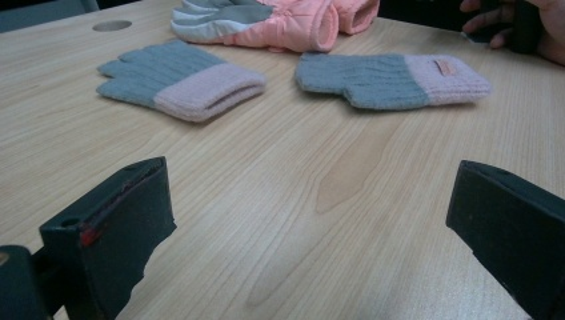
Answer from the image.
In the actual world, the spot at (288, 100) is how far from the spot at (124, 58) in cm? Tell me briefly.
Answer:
Somewhere around 17.5 centimeters.
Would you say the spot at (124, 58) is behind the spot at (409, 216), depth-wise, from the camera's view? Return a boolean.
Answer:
True
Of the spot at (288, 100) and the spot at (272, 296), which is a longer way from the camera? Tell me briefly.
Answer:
the spot at (288, 100)
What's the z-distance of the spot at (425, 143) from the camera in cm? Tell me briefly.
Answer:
About 20.4 centimeters.
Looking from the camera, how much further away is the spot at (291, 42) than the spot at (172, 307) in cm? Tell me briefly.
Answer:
By about 18.3 centimeters.
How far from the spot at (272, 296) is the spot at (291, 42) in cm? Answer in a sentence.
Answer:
The distance is about 25.7 centimeters.
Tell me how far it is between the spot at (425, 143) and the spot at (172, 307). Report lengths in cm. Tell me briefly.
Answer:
Around 18.4 centimeters.
